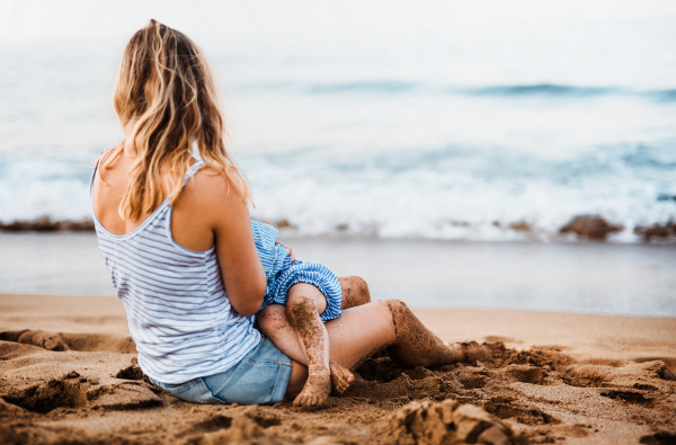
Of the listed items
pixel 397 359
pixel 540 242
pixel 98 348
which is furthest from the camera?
pixel 540 242

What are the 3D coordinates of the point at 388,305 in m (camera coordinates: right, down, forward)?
(0.23, 0.38, 2.27)

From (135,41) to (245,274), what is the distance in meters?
0.91

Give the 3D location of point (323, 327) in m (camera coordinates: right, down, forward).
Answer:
(-0.06, 0.42, 1.98)

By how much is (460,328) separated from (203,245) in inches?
93.5

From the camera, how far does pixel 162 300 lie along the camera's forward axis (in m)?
1.76

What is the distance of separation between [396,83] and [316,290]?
39.8 feet

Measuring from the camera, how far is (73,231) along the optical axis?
265 inches

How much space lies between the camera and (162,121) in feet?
5.51

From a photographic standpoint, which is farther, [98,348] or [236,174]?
[98,348]

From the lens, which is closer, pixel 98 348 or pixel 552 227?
pixel 98 348

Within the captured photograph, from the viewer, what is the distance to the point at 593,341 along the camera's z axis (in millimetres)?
3176

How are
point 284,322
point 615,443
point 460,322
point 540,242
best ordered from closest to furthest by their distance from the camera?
1. point 615,443
2. point 284,322
3. point 460,322
4. point 540,242

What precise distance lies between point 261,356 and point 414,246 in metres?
4.20

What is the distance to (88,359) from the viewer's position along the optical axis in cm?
267

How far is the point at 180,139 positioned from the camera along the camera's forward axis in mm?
1689

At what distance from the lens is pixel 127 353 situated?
2.98 metres

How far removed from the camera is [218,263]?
1.76 metres

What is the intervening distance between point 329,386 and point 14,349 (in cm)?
197

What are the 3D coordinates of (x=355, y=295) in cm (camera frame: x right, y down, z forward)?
(9, 37, 251)

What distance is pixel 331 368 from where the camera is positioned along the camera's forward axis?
194cm

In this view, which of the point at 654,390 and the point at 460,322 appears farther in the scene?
the point at 460,322

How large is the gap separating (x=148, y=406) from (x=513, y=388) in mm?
1578
